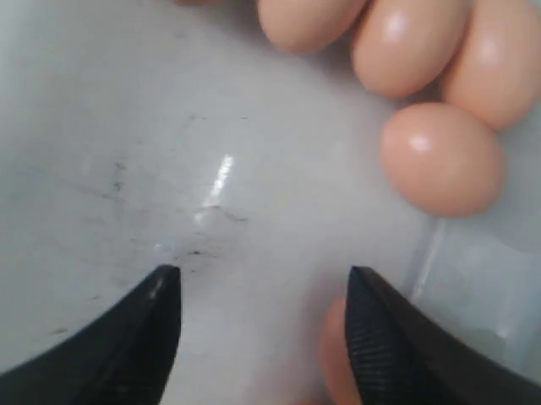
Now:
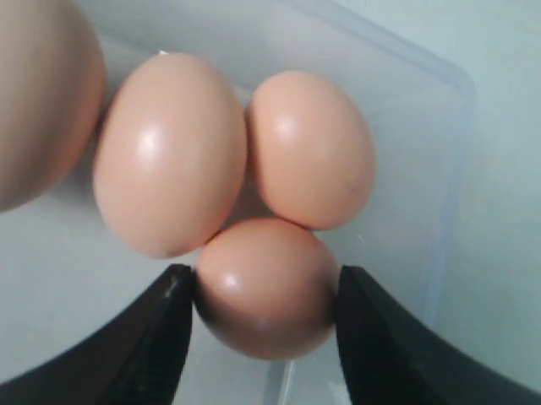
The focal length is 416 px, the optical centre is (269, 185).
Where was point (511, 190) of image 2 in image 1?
out of view
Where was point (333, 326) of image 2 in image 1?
on the gripper
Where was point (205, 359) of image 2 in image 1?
[366, 218]
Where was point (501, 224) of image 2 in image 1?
out of view
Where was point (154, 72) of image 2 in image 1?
out of view
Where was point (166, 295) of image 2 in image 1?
on the gripper
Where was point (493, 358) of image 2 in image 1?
out of view
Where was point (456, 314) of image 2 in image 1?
out of view
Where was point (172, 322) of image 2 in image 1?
on the gripper
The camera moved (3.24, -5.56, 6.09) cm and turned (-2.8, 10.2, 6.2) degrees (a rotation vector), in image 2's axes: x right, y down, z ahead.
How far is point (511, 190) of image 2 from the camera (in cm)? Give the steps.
Match in image 1: out of view, so can't triangulate
Depth ≈ 20.8 cm
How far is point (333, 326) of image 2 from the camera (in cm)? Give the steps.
Match in image 1: it moves with the camera, so can't triangulate
Depth ≈ 11.7 cm
